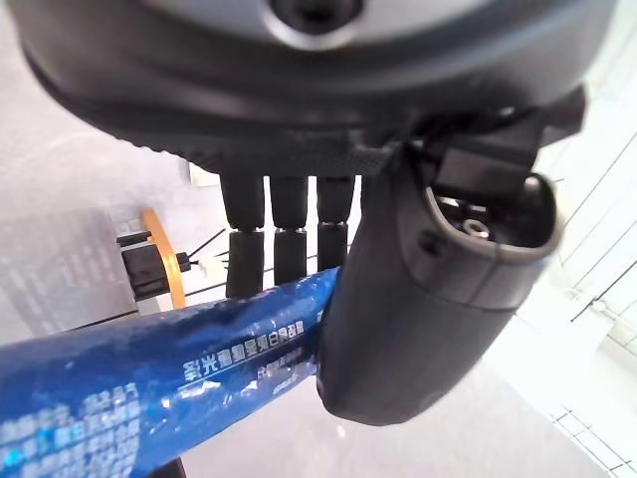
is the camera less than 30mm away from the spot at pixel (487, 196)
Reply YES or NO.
NO
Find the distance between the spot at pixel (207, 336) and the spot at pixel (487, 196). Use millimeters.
Around 75mm, point to point.
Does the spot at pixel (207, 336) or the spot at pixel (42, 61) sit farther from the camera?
The spot at pixel (207, 336), by depth.
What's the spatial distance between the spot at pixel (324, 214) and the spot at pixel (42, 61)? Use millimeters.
Approximately 108mm.
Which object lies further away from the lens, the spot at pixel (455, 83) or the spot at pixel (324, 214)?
I think the spot at pixel (324, 214).
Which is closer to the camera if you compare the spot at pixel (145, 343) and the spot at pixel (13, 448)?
That's the spot at pixel (13, 448).
